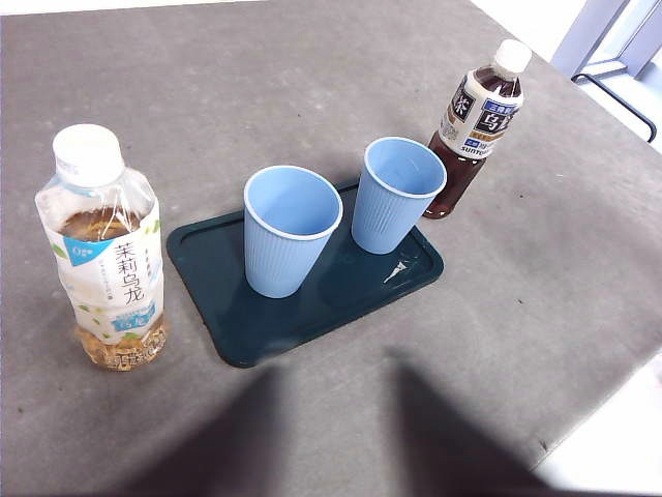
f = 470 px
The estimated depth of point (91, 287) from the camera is 28.1cm.
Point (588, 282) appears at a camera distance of 58.9cm.
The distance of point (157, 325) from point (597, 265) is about 53.9cm.
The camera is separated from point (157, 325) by 36.4cm.
